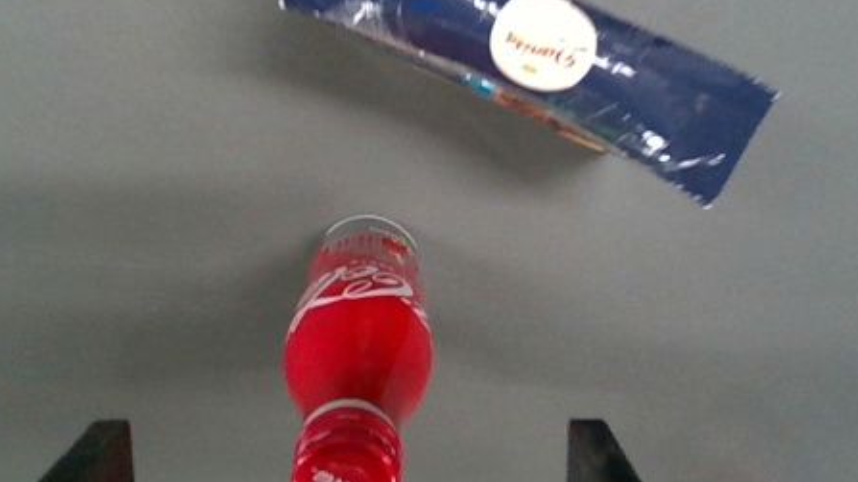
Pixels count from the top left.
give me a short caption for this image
A red bottle and a dark blue package on a plain grey surface, seen from above by a gripper camera.
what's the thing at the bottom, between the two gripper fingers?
a red Coca-Cola bottle
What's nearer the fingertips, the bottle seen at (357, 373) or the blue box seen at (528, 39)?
The bottle is nearest.
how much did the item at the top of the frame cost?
Can't tell, there's no price visible in the photo.
